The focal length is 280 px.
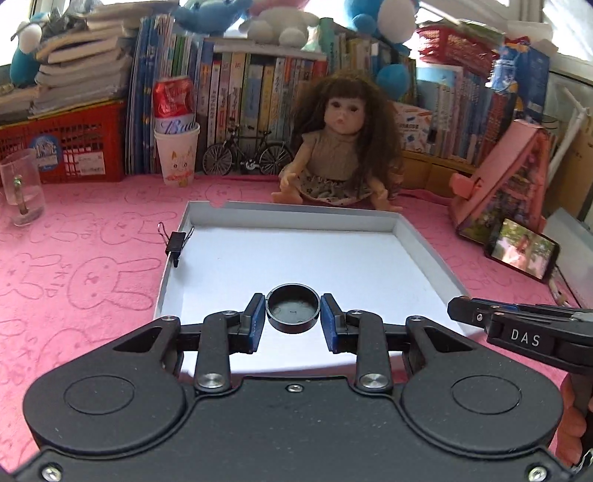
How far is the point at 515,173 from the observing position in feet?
1.183

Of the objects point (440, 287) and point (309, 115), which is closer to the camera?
point (440, 287)

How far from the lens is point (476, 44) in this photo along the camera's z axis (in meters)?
0.435

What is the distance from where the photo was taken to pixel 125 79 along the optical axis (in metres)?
0.354

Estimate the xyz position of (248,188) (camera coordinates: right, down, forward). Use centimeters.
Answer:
(-7.9, -7.7, 46.6)

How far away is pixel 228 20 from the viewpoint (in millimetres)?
393

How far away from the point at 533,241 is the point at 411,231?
0.860ft

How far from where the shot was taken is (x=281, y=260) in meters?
0.312

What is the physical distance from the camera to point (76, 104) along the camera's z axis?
12.72 inches

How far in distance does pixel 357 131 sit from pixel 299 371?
372 millimetres

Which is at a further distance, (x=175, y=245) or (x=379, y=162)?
(x=379, y=162)

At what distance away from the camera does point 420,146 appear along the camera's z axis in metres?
0.534

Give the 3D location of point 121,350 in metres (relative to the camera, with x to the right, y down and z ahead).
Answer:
(-0.056, 0.037, 0.070)

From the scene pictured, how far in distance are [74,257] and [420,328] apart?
346 millimetres

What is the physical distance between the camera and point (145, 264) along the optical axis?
0.269 meters

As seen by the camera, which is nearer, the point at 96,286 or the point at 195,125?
the point at 96,286

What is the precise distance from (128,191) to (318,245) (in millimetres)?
324
